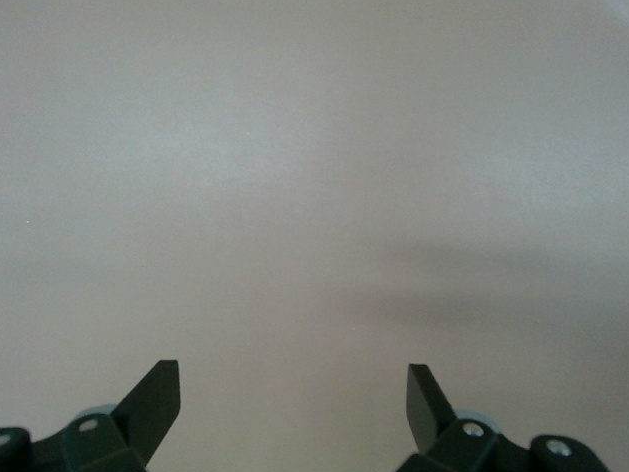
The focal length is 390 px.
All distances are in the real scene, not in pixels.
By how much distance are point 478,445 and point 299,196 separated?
0.521 metres

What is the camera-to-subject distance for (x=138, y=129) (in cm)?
60.2

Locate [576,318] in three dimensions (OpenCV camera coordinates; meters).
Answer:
(0.412, 0.130, 0.599)

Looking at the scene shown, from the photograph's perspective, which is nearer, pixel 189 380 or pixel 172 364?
pixel 172 364

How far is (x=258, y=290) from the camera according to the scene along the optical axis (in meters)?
0.619

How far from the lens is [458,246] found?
598 mm

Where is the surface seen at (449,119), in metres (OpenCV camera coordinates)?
(0.203, -0.175, 0.579)

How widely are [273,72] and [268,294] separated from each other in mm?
341

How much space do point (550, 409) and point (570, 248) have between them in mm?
263

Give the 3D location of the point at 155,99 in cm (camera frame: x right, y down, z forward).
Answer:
(-24.4, -21.0, 59.6)

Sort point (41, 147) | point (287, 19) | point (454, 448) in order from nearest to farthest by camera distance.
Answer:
1. point (454, 448)
2. point (287, 19)
3. point (41, 147)

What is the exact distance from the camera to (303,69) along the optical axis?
0.580 meters

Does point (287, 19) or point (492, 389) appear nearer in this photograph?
point (287, 19)

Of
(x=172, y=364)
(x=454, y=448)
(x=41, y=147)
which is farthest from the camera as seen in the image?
(x=41, y=147)

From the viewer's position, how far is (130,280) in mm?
628

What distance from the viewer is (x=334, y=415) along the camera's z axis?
0.635 metres

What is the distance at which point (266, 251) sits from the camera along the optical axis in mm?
613

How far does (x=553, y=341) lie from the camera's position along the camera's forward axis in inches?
23.80

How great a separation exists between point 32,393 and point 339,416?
0.521 m

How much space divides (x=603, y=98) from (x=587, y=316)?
331 mm

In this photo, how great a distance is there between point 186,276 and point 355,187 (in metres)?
0.304

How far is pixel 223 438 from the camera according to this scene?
2.128 feet

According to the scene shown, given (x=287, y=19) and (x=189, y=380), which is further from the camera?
(x=189, y=380)
